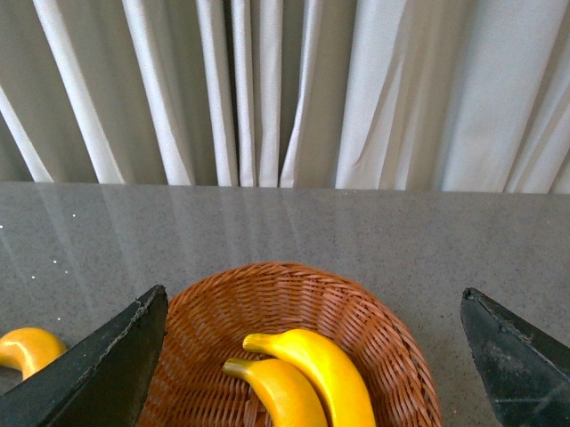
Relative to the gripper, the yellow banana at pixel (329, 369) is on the right.
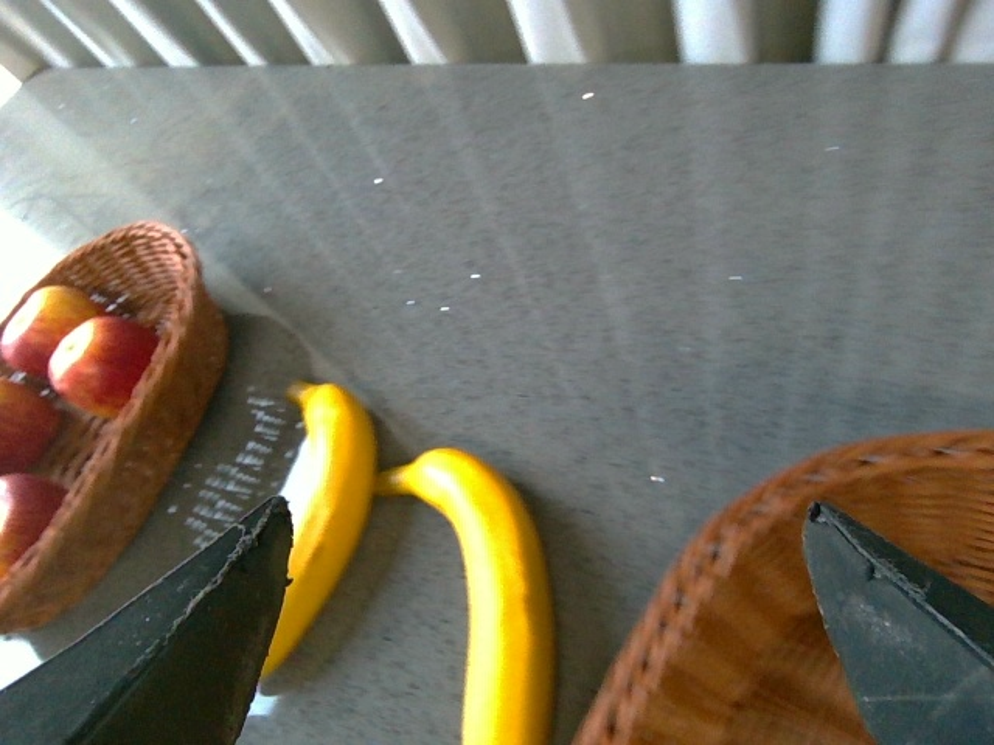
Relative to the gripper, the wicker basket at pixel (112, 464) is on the left.
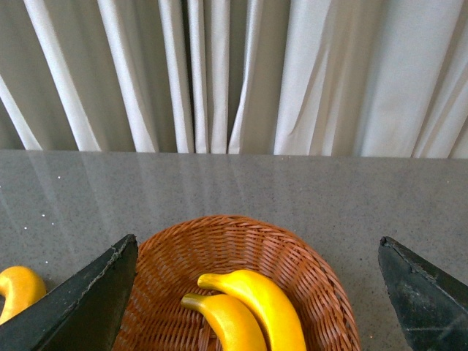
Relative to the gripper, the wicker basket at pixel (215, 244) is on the left.
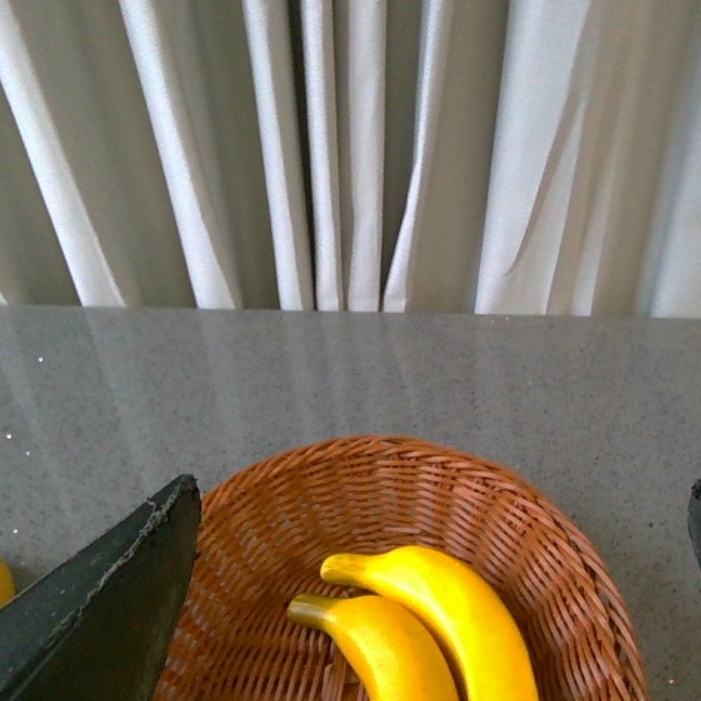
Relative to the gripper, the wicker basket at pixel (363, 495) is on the left.
